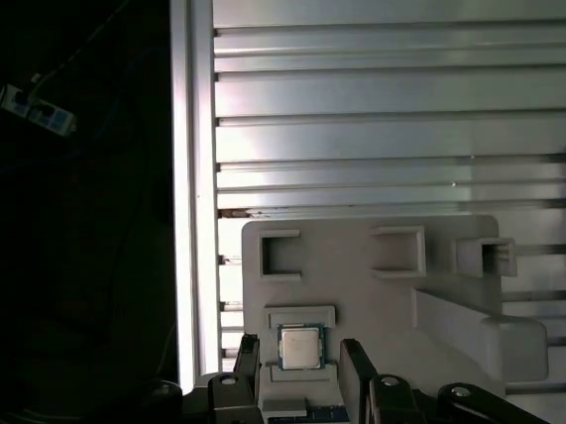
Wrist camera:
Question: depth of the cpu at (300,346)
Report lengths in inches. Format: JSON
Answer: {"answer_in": 12.2}

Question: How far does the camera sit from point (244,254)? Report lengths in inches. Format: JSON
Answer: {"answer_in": 13.0}

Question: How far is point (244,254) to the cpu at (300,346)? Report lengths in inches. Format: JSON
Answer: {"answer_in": 3.5}

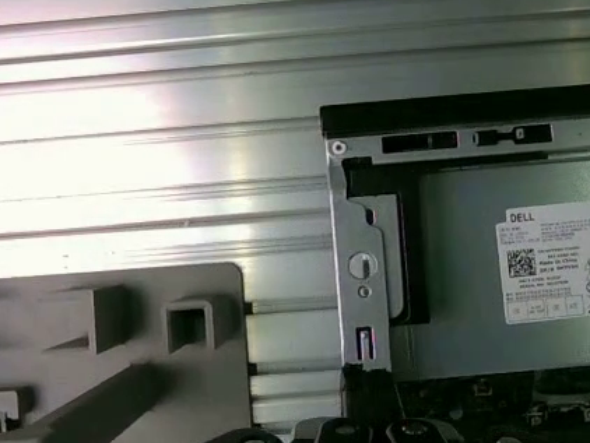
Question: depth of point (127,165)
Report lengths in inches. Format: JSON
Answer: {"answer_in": 15.0}

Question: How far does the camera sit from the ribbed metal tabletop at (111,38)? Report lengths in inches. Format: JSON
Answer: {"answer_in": 15.1}

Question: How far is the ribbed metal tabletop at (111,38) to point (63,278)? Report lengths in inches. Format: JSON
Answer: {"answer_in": 6.4}

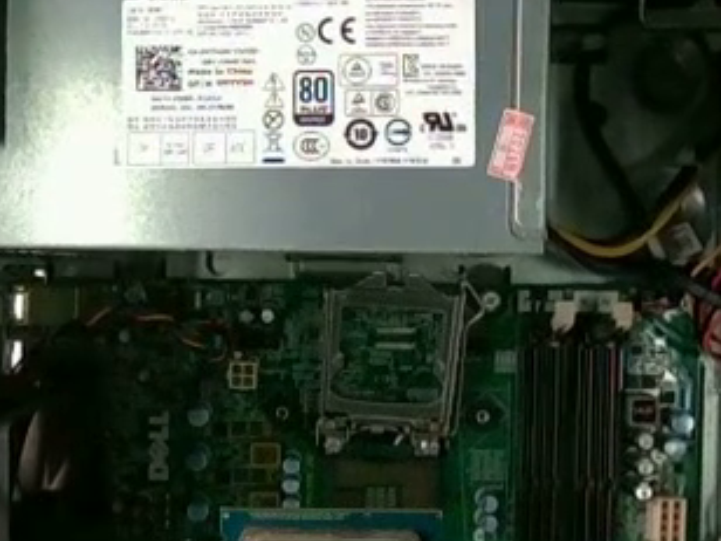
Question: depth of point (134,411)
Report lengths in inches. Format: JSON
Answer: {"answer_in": 13.5}

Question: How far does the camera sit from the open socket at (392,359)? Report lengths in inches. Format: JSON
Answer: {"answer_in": 13.7}

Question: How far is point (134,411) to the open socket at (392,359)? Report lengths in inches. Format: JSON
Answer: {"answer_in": 3.9}

